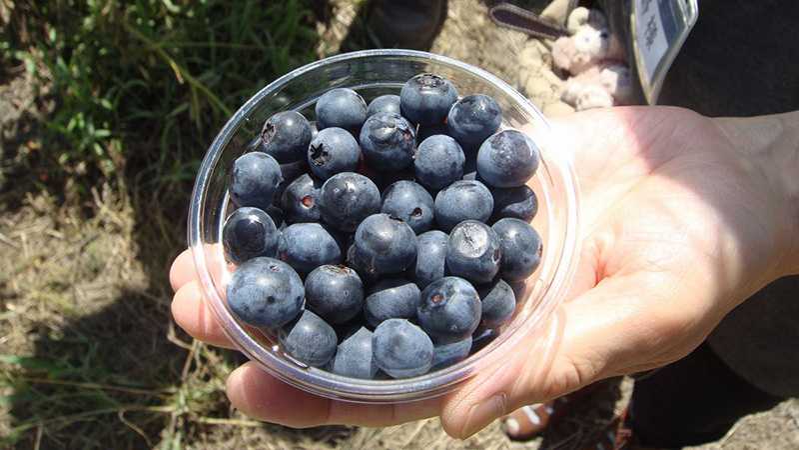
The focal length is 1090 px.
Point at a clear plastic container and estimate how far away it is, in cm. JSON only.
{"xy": [378, 83], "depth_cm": 31.4}
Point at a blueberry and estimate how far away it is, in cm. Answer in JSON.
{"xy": [265, 293], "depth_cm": 26.1}
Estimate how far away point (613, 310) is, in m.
0.266
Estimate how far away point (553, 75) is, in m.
0.452
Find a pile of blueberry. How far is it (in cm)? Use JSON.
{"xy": [385, 229], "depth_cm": 26.4}
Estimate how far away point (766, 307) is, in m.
0.325
